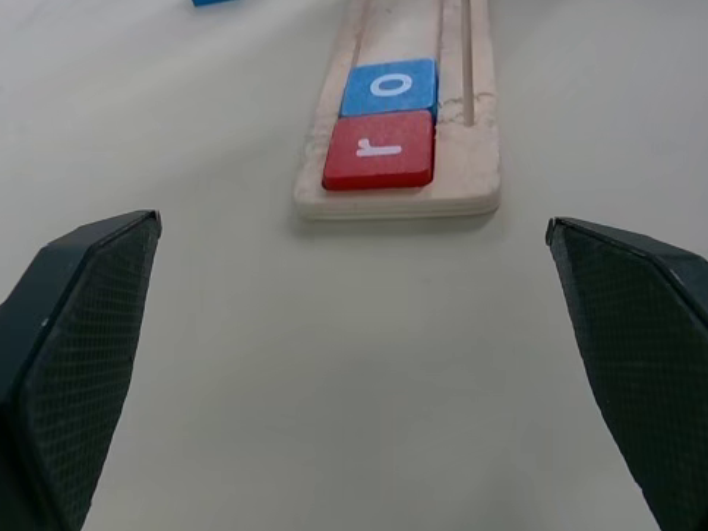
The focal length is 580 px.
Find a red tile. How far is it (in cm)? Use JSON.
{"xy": [383, 151], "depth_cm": 19.0}
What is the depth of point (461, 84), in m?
0.22
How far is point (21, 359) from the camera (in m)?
0.06
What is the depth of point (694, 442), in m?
0.07
